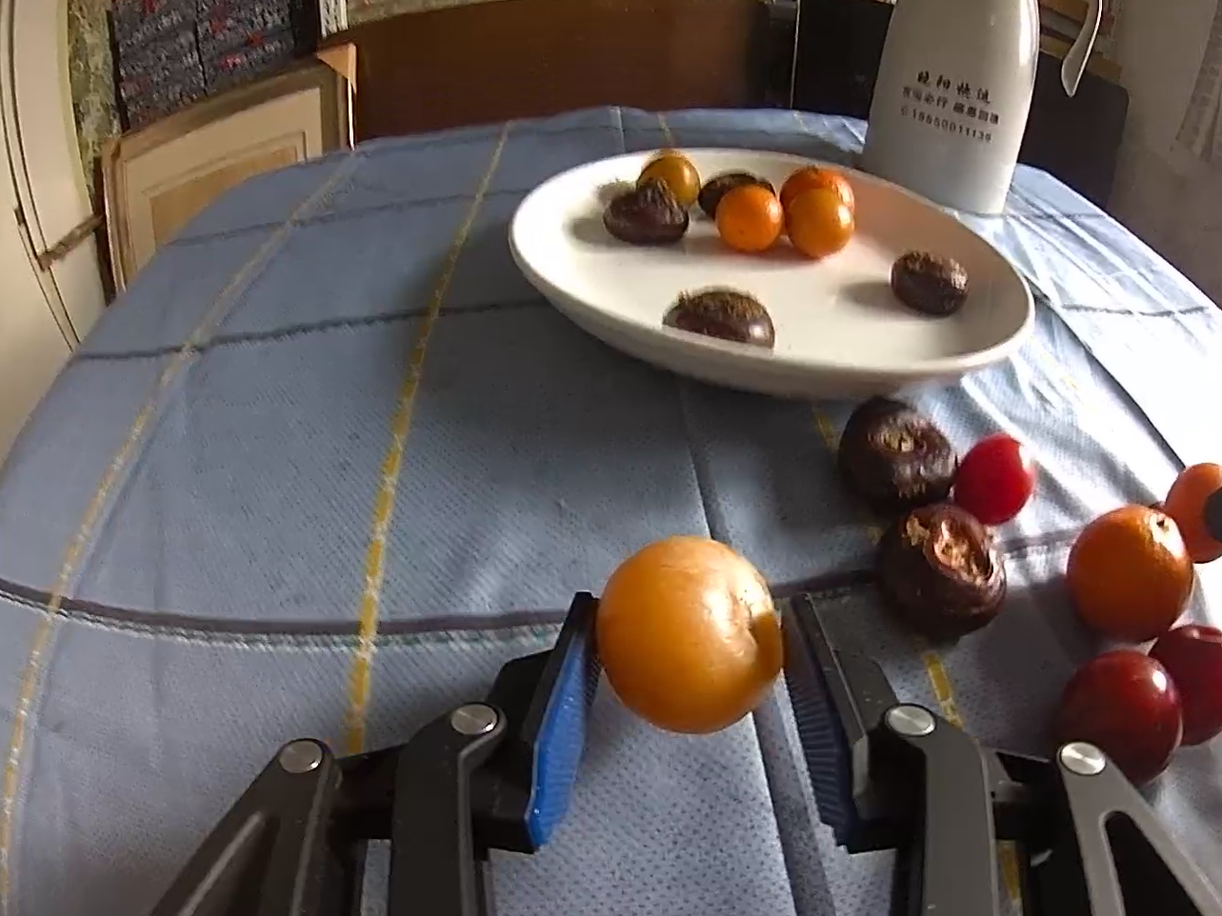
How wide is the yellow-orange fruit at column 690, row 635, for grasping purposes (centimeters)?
3.5

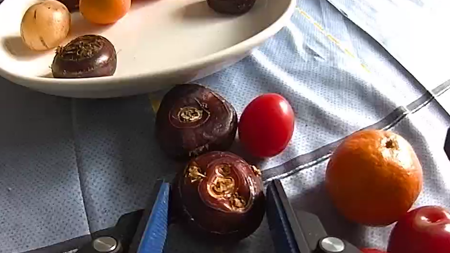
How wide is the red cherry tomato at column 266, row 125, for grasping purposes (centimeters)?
2.9

